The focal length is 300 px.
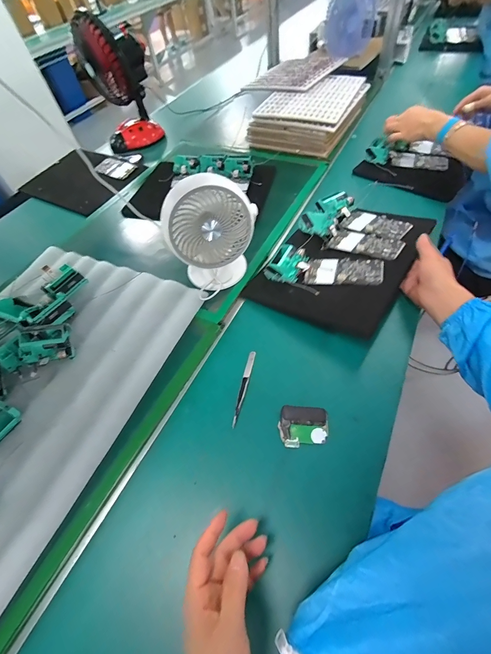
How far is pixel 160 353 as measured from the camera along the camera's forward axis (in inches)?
20.94

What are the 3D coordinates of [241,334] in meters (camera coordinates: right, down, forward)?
(-0.007, 0.013, 0.516)

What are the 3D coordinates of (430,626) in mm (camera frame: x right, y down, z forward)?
(117, 189, 186)

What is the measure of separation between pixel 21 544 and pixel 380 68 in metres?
1.607

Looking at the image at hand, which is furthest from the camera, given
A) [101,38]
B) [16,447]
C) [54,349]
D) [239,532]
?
[101,38]

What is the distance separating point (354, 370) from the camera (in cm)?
46.0

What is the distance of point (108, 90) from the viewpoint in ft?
2.968

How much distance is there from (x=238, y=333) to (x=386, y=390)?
9.86 inches

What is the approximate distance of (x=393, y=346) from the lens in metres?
0.470

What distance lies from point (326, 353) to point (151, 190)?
723 millimetres

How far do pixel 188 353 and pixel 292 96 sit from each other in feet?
2.812

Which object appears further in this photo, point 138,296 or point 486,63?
point 486,63

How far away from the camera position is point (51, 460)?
1.327 feet

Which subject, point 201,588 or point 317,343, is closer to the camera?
point 201,588

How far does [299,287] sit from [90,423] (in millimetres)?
400

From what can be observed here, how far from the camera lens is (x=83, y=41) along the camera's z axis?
79.7 cm

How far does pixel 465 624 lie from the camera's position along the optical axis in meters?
0.177

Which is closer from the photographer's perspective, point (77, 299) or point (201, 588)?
point (201, 588)

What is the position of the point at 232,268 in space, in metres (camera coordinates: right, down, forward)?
(-0.026, -0.111, 0.566)

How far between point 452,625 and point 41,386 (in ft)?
1.772

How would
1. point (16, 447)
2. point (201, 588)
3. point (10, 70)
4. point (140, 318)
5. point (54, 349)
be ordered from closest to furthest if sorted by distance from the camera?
1. point (201, 588)
2. point (16, 447)
3. point (54, 349)
4. point (140, 318)
5. point (10, 70)

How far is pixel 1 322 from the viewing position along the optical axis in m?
0.545

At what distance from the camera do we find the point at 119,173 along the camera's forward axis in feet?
2.907
